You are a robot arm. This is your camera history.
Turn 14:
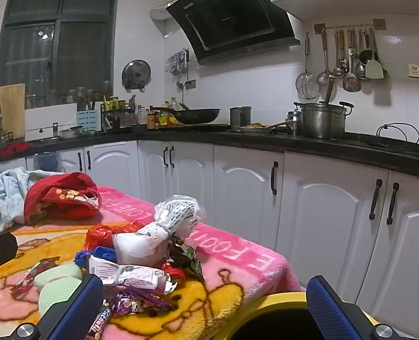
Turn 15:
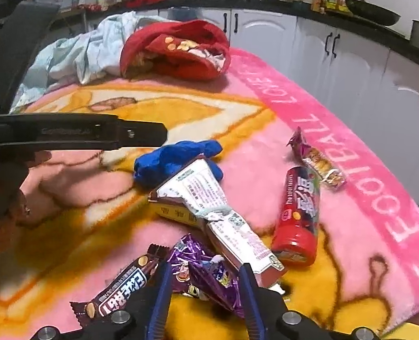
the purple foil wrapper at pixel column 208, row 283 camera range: 12.4 centimeters
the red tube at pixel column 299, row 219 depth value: 16.9 centimeters
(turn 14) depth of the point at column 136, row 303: 27.0 centimeters
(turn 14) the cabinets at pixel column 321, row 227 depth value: 79.2 centimeters
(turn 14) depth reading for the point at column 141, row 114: 226.9 centimeters
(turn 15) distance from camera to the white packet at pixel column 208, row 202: 18.1 centimeters
